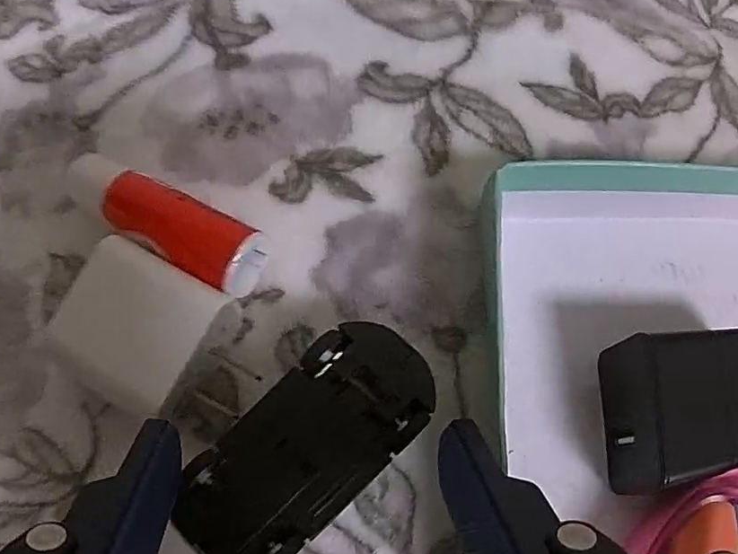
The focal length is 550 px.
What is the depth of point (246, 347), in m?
0.162
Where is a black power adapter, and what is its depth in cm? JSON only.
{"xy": [689, 403], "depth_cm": 11.2}
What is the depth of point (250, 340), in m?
0.162
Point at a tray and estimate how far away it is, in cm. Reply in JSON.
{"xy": [588, 250], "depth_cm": 15.6}
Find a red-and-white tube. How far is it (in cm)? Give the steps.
Pixel: (160, 217)
Edges: (150, 249), (180, 190)
Size in pixels = sqrt((180 - 150)^2 + (249 - 190)^2) = 66 px
Actual size: about 1.9 cm
Distance = focal length * actual size / size in pixels = 550 * 1.9 / 66 = 15.8 cm
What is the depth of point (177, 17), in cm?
20.3
